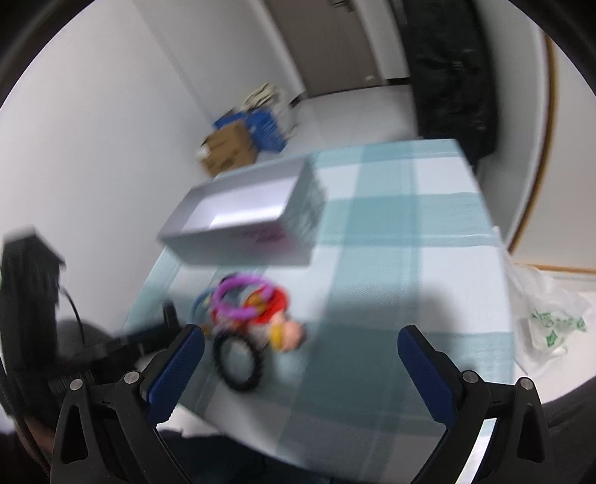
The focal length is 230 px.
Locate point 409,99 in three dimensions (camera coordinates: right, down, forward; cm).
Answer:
(85.8, -113.5, 143.1)

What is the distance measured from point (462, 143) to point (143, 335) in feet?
1.771

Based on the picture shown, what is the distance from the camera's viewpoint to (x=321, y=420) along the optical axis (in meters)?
0.119

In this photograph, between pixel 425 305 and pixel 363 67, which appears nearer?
pixel 425 305

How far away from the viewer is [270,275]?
22.4cm

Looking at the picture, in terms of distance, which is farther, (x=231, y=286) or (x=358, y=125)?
(x=358, y=125)

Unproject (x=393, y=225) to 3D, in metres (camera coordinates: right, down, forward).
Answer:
(0.089, -0.016, 0.205)

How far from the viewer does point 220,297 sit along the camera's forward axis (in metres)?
0.188

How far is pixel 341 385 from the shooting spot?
5.18 inches

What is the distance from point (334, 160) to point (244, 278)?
8.57 inches

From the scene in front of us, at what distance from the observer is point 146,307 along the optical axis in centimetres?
26.8

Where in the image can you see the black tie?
(221, 359)

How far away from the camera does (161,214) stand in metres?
0.997

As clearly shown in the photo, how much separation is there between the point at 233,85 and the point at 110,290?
149.7cm

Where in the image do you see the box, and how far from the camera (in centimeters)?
(240, 246), 21.3 centimeters

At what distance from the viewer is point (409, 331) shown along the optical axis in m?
0.090

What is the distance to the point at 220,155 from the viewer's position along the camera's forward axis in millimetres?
1086

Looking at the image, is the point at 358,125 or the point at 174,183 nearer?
the point at 174,183

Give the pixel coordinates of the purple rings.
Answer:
(236, 295)

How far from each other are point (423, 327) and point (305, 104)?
8.068 ft

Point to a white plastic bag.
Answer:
(542, 322)
